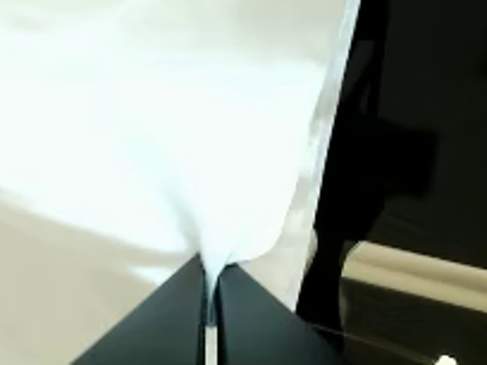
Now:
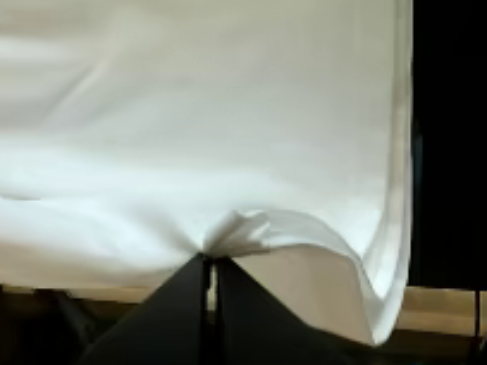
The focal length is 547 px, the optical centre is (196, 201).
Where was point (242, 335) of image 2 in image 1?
on the gripper
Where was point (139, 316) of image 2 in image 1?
on the gripper
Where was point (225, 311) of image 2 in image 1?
on the gripper
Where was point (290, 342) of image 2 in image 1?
on the gripper
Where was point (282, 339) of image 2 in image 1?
on the gripper
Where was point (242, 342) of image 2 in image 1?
on the gripper
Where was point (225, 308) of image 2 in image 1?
on the gripper
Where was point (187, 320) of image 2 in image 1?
on the gripper
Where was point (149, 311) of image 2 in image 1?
on the gripper
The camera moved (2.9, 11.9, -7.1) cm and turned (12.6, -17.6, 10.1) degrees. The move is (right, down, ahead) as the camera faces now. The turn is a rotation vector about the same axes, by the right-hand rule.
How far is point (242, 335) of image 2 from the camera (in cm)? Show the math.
Match in image 1: it moves with the camera, so can't triangulate
Depth ~ 11.6 cm
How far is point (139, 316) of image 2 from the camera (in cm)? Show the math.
Match in image 1: it moves with the camera, so can't triangulate
Depth ~ 12.3 cm
